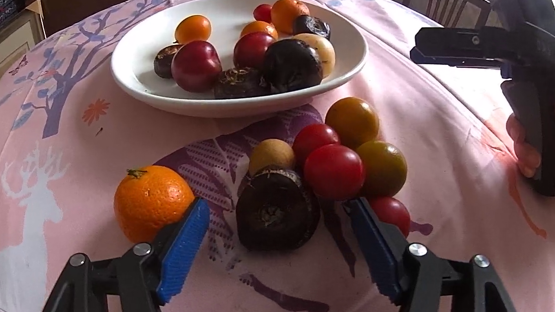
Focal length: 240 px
1. In the real world, how wide is the dark purple fruit at pixel (277,214)? In m, please. Roughly is fine. Return JSON.
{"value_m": 0.04}
2. Estimate how far the dark brown fruit at pixel (164,58) lies from the dark purple fruit at pixel (277,214) in the physical scene. In m, please. Roughly is fine. Return JSON.
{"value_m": 0.17}
3. i need the depth for the dark brown fruit at pixel (164,58)
In m, please. Roughly is fine. Return JSON.
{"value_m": 0.19}
